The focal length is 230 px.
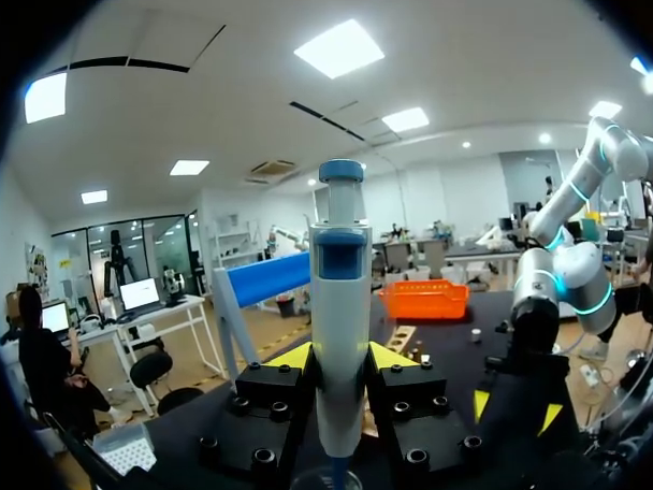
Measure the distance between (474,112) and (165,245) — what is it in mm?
6874

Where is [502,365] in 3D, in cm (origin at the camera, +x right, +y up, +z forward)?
(23.3, -15.8, 20.4)

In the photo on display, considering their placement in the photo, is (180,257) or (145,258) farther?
(180,257)

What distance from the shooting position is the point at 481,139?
10.658ft

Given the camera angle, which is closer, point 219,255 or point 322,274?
point 322,274

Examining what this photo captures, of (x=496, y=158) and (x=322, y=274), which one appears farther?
(x=496, y=158)

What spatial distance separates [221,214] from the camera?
466.0cm

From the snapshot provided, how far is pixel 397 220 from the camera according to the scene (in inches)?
216.79

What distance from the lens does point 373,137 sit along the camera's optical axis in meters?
3.507

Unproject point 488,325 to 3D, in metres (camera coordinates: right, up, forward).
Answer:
(0.446, -0.216, 0.487)

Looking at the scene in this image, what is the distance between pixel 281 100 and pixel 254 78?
521 mm

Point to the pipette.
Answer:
(339,314)

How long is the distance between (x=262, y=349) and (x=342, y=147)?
11.356 feet

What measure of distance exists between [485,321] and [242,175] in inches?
186.95

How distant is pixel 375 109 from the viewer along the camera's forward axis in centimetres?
256.5

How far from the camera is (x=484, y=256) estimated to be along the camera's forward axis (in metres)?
1.518

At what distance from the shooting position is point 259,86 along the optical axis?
1793 millimetres

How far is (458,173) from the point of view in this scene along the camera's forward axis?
14.967 ft
